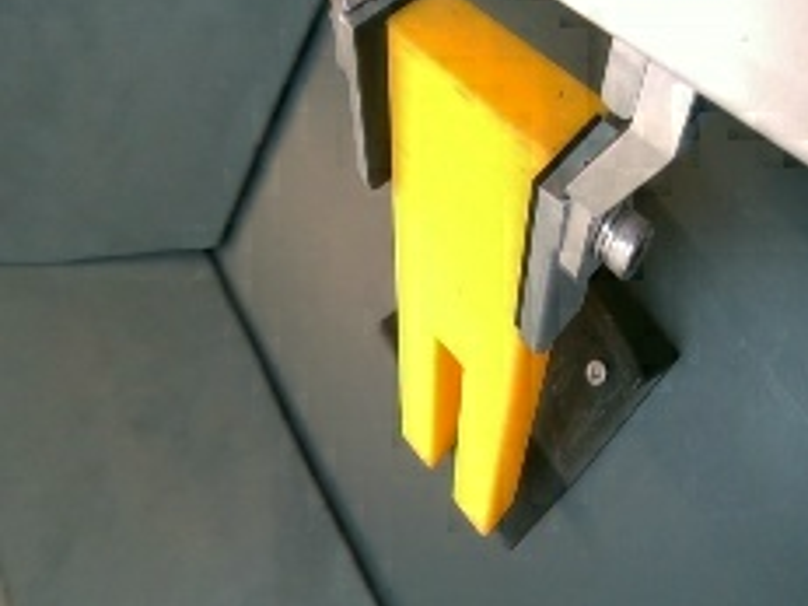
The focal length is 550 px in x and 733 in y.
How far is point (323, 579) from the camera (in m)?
0.370
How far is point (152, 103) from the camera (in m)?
0.398
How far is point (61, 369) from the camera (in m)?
0.419
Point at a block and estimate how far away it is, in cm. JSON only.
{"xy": [477, 113], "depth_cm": 12.3}
